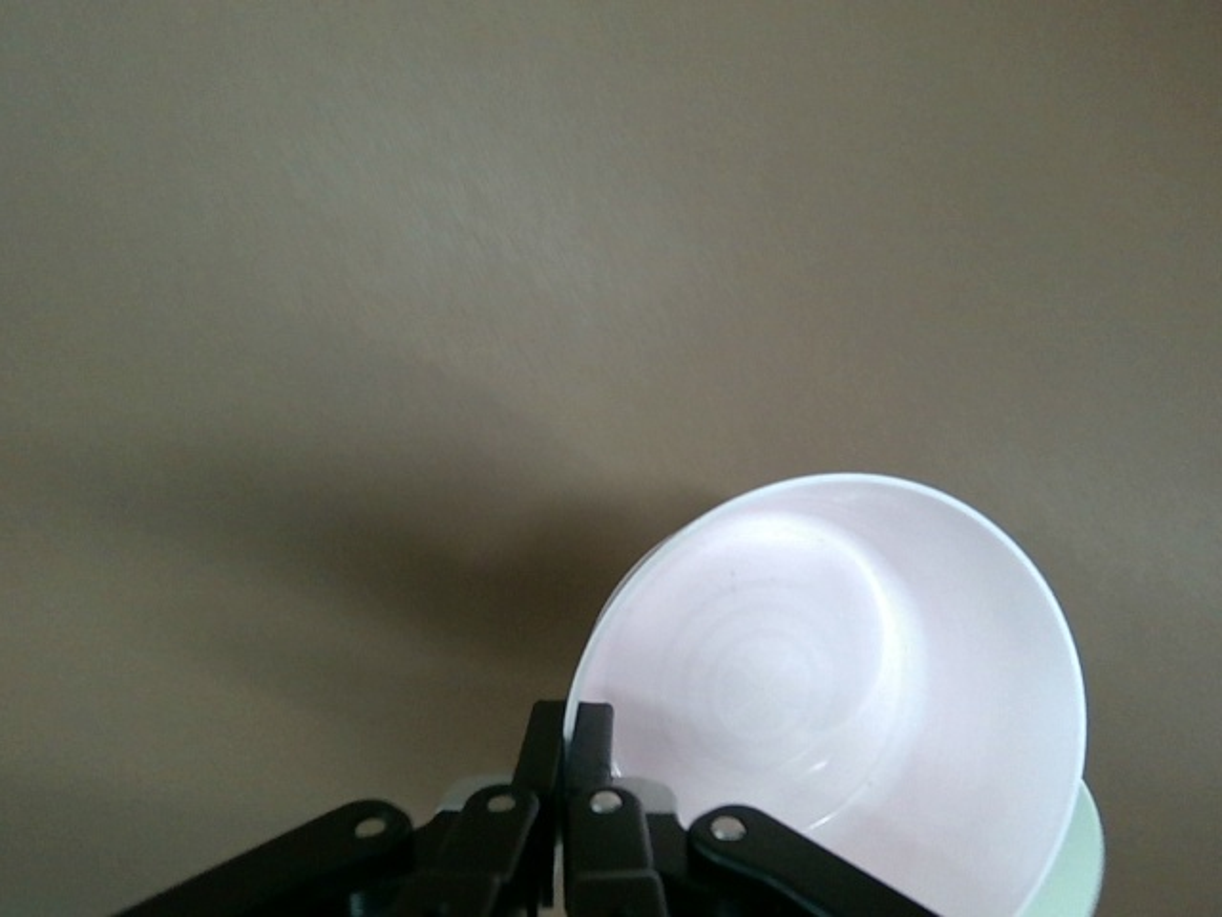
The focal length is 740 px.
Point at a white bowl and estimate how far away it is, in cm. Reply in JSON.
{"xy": [837, 658], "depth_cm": 18.6}
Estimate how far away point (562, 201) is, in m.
0.240
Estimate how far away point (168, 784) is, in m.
0.244
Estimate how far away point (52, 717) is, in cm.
23.5
